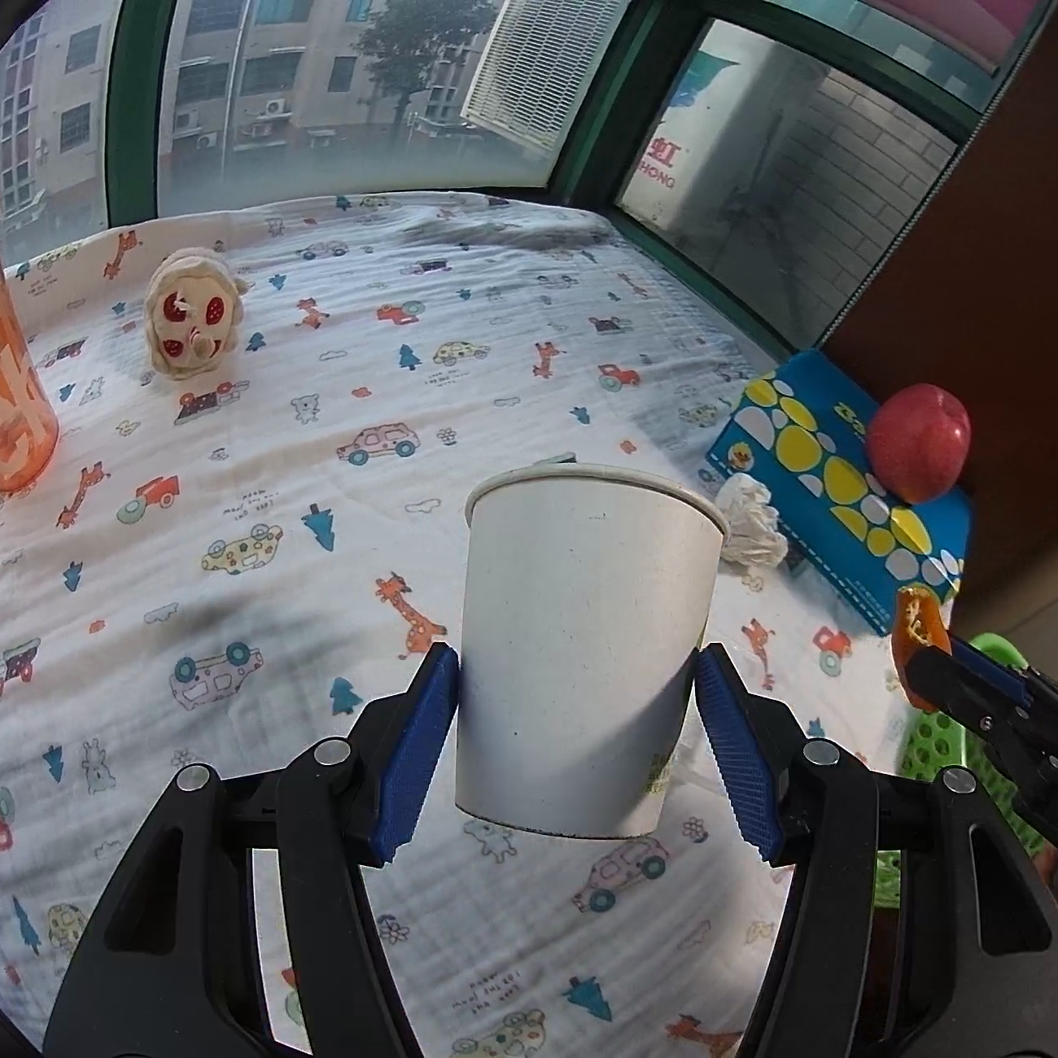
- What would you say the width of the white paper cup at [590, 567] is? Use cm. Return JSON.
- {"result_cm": 5.6}
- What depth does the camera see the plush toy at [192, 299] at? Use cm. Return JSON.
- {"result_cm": 23.0}
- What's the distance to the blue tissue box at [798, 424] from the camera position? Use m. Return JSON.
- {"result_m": 0.329}
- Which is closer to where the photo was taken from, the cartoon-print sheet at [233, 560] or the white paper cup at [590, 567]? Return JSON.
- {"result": "white paper cup"}
